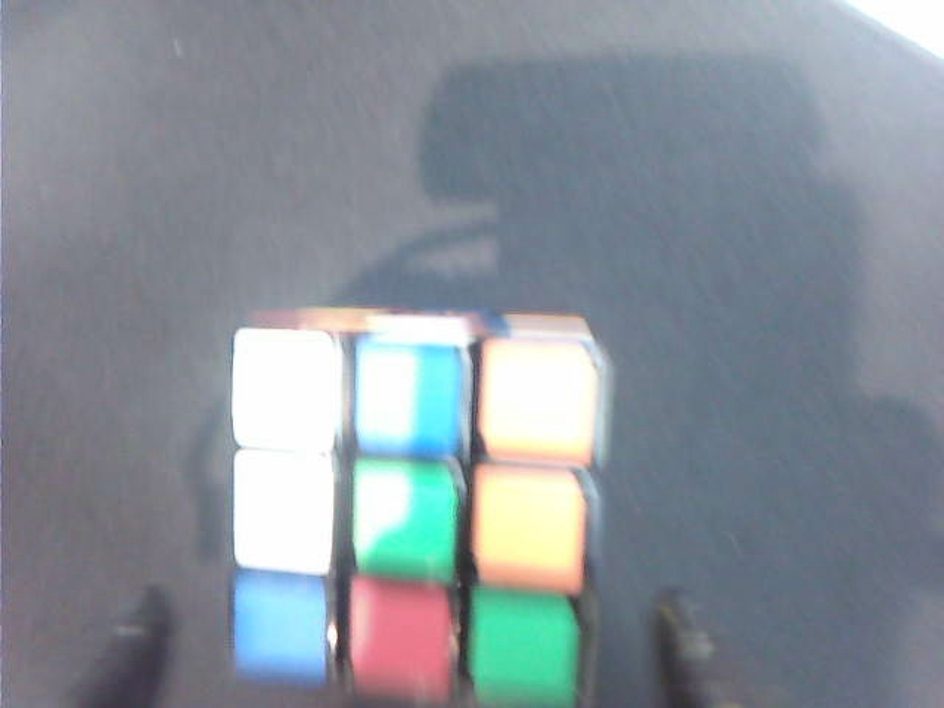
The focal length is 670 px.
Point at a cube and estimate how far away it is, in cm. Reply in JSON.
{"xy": [283, 490], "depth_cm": 10.6}
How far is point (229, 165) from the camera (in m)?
0.160
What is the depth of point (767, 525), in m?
0.153
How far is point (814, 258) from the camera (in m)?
0.145
